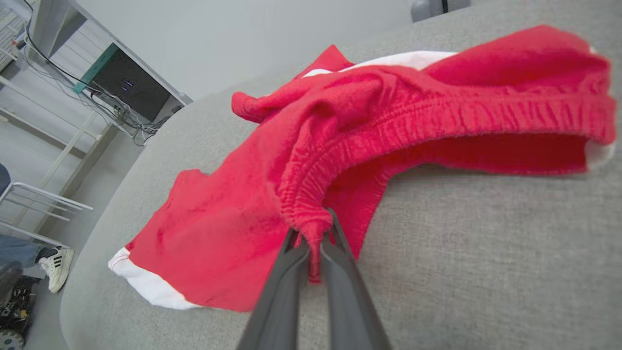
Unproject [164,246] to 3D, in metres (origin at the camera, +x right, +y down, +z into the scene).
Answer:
(-0.129, 0.066, 0.211)

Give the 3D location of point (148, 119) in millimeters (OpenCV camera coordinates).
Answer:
(-995, -328, 1462)

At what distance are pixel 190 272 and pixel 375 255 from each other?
5.70 inches

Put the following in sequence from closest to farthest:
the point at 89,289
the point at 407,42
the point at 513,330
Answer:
the point at 513,330
the point at 407,42
the point at 89,289

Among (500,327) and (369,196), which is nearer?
(500,327)

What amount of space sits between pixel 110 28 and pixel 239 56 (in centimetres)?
46.3

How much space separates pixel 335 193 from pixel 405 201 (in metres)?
0.043

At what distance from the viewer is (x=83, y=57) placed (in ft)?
4.975

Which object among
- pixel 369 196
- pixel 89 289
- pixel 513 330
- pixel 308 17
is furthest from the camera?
pixel 308 17

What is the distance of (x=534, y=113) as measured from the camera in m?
0.094

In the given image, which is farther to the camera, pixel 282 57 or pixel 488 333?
pixel 282 57

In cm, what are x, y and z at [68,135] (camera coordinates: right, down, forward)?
(-175.5, -27.2, 167.4)

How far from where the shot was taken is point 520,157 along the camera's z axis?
0.119 metres

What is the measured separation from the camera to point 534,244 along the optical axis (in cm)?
10.4

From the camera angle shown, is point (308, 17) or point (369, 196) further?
point (308, 17)

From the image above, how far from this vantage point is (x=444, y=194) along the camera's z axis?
5.34 inches

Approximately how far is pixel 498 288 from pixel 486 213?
0.036m

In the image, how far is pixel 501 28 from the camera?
19.3 cm

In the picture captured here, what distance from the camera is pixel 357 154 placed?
4.89 inches

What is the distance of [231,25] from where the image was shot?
2.144 ft

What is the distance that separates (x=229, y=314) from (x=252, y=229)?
72mm

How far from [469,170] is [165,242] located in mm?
243

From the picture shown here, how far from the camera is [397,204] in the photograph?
14.6 cm
